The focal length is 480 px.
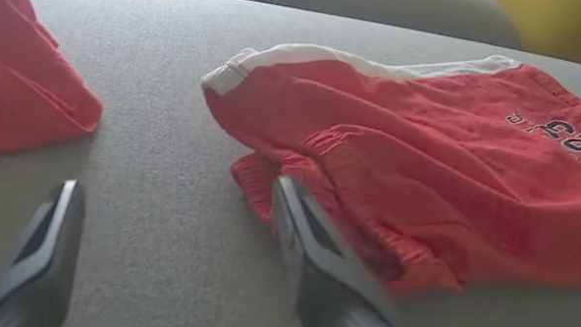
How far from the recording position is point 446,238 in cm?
22.2

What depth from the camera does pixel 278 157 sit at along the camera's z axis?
0.714 feet

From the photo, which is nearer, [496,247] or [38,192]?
[38,192]

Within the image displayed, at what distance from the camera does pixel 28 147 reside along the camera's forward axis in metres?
0.214

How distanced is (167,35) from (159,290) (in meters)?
0.215

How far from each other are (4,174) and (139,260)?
0.253 ft

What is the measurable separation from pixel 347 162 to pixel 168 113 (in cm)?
10.8

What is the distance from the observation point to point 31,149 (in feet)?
0.705

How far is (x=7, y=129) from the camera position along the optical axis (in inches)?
8.13

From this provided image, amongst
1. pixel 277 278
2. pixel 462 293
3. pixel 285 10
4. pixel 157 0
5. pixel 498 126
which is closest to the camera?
pixel 277 278

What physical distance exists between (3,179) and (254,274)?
12.2cm

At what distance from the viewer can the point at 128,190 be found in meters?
0.218

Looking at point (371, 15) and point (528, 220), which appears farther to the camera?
point (371, 15)

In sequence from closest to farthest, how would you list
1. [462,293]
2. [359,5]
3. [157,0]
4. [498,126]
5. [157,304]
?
[157,304] < [462,293] < [498,126] < [157,0] < [359,5]

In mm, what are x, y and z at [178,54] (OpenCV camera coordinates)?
(-76, -76, 323)

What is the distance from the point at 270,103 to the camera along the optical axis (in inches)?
9.30

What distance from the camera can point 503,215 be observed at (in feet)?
0.776

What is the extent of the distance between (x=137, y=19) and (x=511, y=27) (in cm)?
61.7

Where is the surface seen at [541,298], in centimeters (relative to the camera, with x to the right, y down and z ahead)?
(11.5, 6.3, 25.6)

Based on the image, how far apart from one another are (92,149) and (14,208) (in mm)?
52

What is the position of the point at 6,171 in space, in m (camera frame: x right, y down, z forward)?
(-0.130, 0.004, 0.201)

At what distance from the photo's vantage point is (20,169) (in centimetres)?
20.4

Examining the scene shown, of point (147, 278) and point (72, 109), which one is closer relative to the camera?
point (147, 278)
